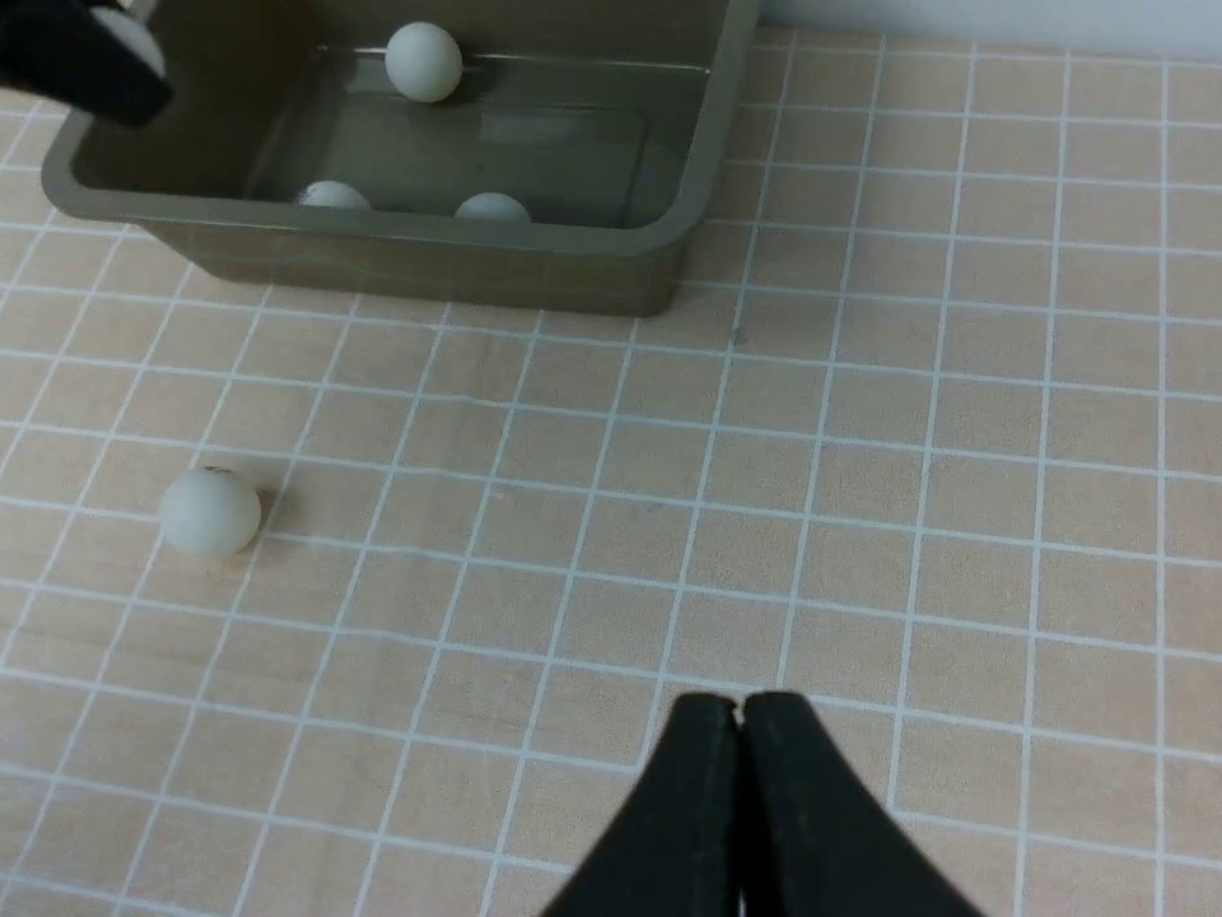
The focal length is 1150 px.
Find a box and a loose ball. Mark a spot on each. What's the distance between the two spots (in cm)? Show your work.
Box: pixel (409, 241), depth ≈ 47.8 cm
Loose ball: pixel (210, 512), depth ≈ 49.4 cm
Offset in the image plane ≈ 14.3 cm
Depth offset = 49.4 - 47.8 = 1.6 cm
Distance = √(offset in the image plane² + depth offset²) = √(14.3² + 1.6²) = 14.4 cm
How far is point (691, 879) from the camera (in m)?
0.081
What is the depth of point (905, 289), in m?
0.546
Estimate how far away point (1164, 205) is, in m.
0.552
